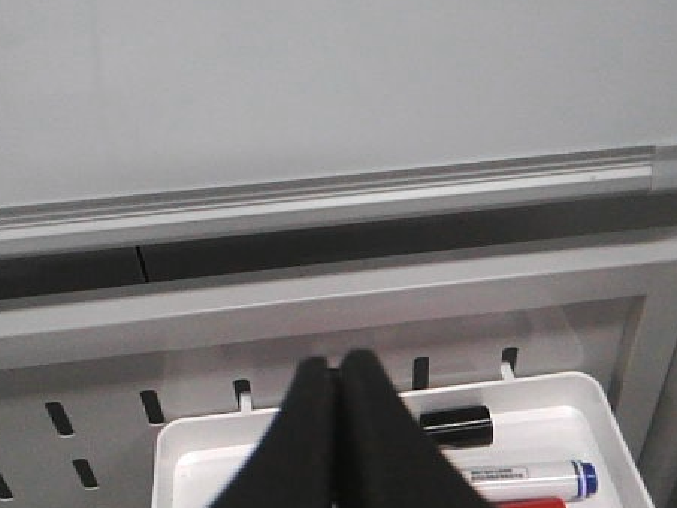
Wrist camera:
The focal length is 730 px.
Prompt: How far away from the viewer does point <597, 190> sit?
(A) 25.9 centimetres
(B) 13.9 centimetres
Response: A

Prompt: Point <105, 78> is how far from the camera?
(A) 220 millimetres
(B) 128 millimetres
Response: A

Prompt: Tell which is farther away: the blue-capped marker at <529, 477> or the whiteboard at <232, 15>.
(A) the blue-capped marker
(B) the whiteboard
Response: A

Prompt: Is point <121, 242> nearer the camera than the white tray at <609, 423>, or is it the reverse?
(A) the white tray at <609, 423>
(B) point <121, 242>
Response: B

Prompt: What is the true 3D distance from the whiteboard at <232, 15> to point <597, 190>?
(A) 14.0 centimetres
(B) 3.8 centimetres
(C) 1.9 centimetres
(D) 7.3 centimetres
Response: A

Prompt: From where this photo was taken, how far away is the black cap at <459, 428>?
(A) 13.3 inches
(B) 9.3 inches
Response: A

